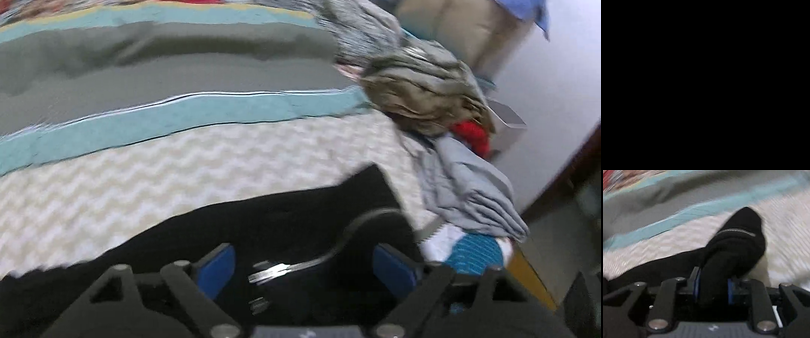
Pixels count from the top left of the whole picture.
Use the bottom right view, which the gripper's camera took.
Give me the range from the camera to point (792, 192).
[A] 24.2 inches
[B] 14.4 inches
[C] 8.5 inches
[B]
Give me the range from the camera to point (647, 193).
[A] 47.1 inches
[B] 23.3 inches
[B]
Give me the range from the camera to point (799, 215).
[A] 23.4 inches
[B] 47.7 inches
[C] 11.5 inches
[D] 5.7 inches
[C]
